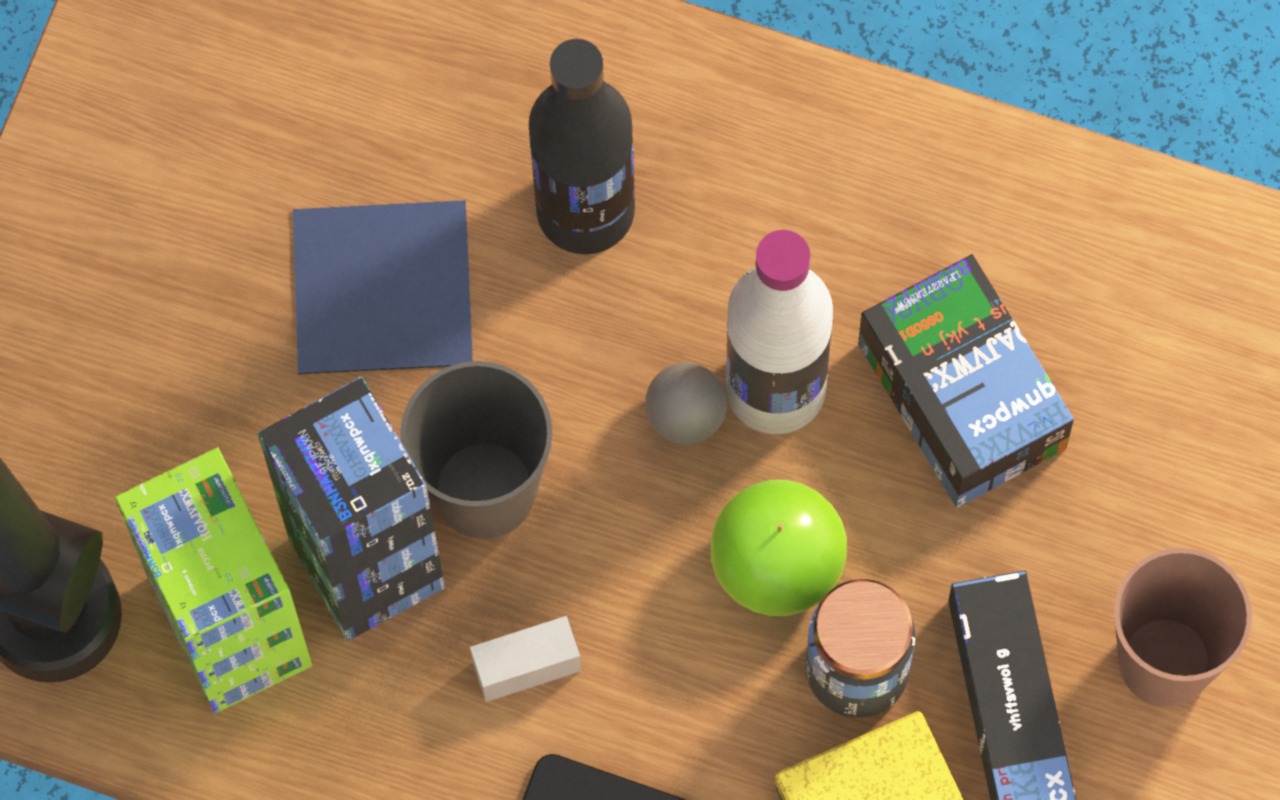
Judging by eye, the spot at pixel x=199, y=377 is 9 feet from the camera.
The cup at x=479, y=445 lies at roughly 9 feet from the camera.
The 3D distance between the cup at x=479, y=445 and the jar at x=860, y=648 comes to 1 foot.
The depth of the jar at x=860, y=648 is 9 feet.
Along the camera's viewing axis, the spot at pixel x=1089, y=403 is 9 feet out.
The spot at pixel x=706, y=191 appears at a camera distance of 9 feet.
